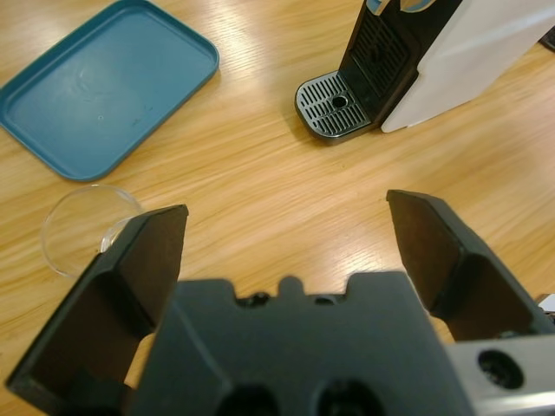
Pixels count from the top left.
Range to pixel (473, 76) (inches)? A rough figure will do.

About 11in.

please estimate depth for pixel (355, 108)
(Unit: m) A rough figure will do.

About 0.31m.

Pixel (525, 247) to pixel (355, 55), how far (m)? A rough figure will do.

About 0.32m.

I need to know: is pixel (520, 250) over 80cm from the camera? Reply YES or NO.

NO.

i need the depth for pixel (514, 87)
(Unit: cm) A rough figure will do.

About 40cm.

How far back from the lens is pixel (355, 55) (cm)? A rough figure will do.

About 29cm.

